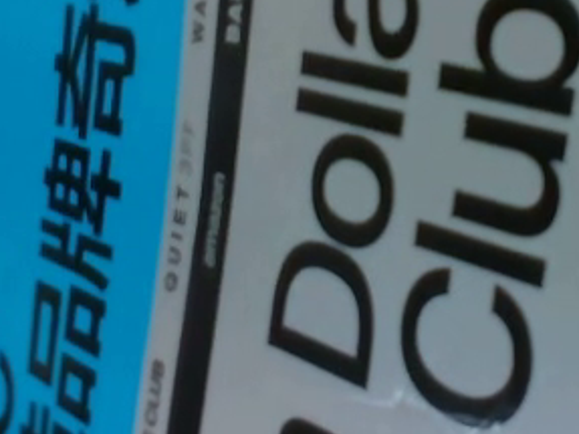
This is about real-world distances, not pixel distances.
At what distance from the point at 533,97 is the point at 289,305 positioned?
52mm

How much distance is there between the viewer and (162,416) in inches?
7.91

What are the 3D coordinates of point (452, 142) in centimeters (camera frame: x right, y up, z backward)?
(2.1, 0.9, -15.4)

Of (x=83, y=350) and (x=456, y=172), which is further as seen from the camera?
(x=83, y=350)

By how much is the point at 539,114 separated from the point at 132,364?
9.1cm

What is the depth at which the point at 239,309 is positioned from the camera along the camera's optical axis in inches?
7.31

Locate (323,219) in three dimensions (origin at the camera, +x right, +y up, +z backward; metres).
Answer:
(0.005, 0.000, -0.171)

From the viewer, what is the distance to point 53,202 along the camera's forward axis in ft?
0.73

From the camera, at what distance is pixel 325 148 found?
171 millimetres

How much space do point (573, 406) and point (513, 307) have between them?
0.55 inches

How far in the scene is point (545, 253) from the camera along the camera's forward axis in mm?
144

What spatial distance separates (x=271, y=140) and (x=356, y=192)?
1.9 centimetres

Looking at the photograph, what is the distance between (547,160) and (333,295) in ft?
0.13

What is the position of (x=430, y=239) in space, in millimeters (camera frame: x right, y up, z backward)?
(18, -3, -157)

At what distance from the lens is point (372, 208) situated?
164mm

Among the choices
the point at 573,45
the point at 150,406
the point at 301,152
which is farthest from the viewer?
the point at 150,406

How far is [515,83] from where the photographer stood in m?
0.15

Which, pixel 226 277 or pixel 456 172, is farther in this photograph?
pixel 226 277

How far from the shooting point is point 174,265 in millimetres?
197

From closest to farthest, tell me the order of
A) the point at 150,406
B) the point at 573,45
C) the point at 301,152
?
the point at 573,45, the point at 301,152, the point at 150,406

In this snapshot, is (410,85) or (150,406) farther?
(150,406)

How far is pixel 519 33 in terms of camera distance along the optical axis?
0.478 feet
